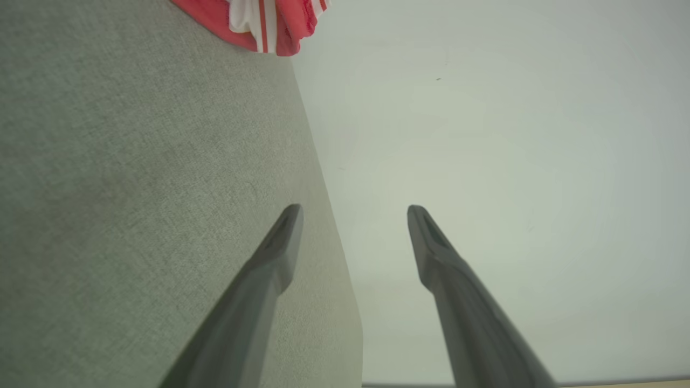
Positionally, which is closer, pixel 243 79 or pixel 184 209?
pixel 184 209

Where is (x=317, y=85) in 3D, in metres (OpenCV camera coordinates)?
(-0.062, -0.264, 0.569)

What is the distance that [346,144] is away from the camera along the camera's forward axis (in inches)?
25.35

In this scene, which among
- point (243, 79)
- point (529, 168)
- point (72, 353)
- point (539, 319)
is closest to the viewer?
point (72, 353)

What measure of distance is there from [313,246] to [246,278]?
288 millimetres

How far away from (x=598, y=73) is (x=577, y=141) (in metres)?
0.15

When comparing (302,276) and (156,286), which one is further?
(302,276)

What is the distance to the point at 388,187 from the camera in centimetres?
70.6

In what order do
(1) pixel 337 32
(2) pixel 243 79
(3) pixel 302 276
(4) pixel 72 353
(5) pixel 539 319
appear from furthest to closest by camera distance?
(5) pixel 539 319 > (1) pixel 337 32 > (3) pixel 302 276 > (2) pixel 243 79 > (4) pixel 72 353

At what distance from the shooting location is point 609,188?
0.66m

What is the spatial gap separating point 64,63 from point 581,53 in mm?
764

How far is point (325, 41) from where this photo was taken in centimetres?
52.1

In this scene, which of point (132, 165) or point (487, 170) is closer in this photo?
point (132, 165)

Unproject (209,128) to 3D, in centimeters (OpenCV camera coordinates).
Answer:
(-9.5, -5.3, 17.9)

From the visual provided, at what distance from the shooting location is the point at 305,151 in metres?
0.36

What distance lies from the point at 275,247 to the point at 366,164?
602 mm

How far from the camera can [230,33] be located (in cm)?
19.4

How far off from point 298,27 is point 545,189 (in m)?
0.76

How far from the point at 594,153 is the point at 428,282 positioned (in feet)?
2.63

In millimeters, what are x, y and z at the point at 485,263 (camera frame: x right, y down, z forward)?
(453, 190, 838)

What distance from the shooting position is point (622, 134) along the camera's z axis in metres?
0.58

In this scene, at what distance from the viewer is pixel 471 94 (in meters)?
0.56

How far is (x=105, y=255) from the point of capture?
115mm
